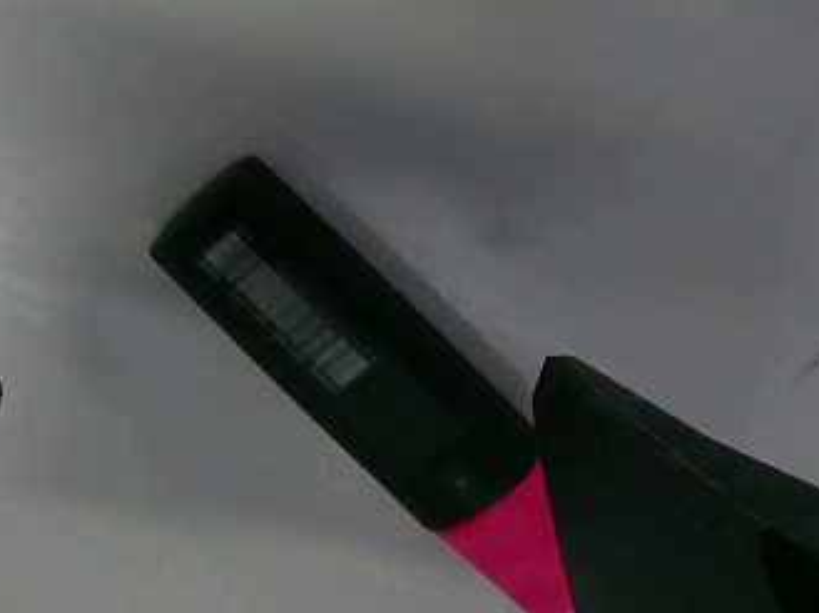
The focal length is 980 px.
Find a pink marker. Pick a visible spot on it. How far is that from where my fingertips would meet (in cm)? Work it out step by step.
Where the fingertips would meet: pixel (260, 375), depth: about 14.9 cm
Pink marker: pixel (317, 317), depth: about 15.5 cm
Forward = object depth - fingertip depth = 15.5 - 14.9 = 0.6 cm
Right of the fingertips: about 0.9 cm
Down from the fingertips: about -0.8 cm
Total distance = sqrt(forward^2 + right^2 + down^2) = sqrt(0.6^2 + 0.9^2 + (-0.8)^2) = 1.3 cm
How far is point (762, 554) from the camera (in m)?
0.076
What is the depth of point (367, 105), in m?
0.155
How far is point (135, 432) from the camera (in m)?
0.181
